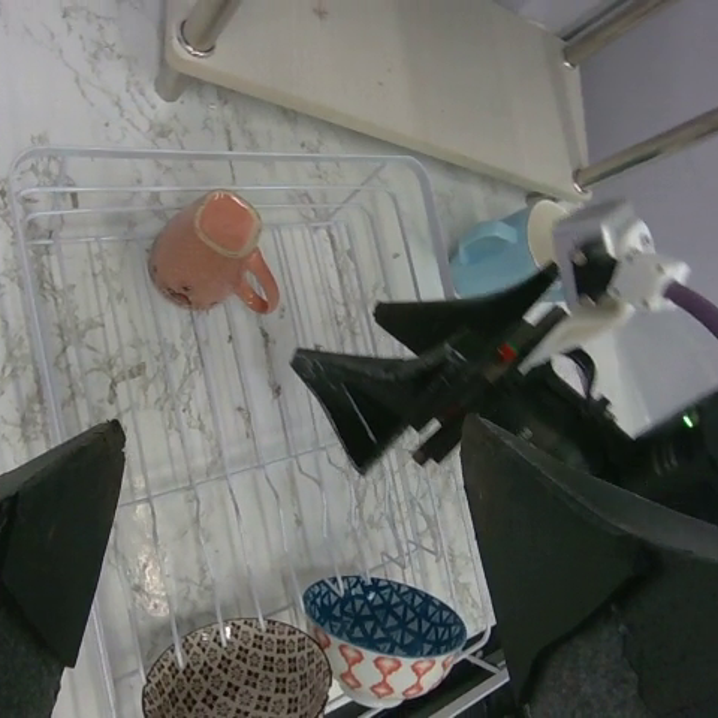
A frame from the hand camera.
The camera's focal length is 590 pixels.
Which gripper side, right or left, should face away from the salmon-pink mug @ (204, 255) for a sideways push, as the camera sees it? right
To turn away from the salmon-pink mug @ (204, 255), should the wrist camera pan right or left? right
